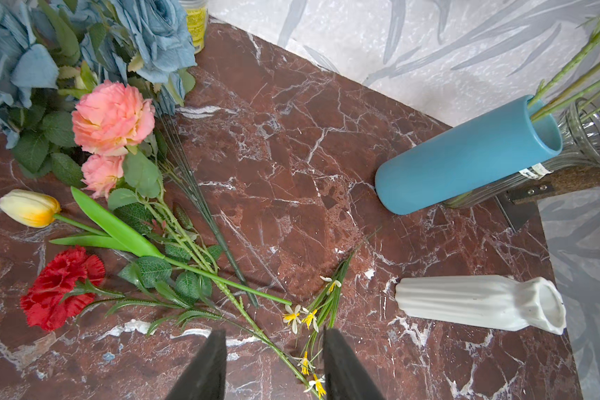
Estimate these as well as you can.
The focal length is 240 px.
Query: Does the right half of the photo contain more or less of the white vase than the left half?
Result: more
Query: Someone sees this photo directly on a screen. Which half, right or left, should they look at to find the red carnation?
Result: left
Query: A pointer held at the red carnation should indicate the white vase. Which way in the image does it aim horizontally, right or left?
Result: right
